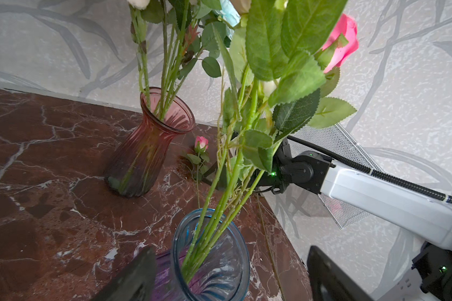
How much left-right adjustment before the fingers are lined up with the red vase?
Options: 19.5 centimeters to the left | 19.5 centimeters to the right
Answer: 19.5 centimeters to the left
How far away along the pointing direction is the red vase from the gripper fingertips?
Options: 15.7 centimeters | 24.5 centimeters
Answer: 24.5 centimeters
